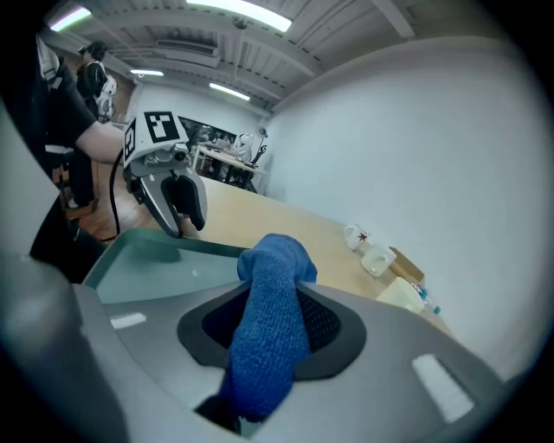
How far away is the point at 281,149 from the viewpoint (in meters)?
2.323

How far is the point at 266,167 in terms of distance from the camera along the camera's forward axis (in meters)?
2.782

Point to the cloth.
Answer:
[264, 346]

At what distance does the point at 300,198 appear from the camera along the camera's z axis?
1.566m

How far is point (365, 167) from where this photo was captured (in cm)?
88.5

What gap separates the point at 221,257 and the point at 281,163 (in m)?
2.254

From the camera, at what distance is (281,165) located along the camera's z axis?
2.180 metres

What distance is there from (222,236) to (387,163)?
3.634 feet

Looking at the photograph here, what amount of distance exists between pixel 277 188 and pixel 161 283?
2.118 m

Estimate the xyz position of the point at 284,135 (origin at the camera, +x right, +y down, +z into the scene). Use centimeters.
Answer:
(18.9, -166.8, 238.6)

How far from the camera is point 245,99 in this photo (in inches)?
135.57

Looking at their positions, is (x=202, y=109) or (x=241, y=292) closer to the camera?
(x=241, y=292)

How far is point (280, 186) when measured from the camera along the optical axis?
2.077 metres

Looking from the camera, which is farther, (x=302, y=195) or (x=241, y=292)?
(x=302, y=195)

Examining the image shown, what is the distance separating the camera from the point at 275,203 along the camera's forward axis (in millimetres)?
562

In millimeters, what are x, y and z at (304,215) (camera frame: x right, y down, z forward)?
(137, -13, 601)

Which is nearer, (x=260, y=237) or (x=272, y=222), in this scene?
(x=260, y=237)

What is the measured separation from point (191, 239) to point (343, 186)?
118.7cm
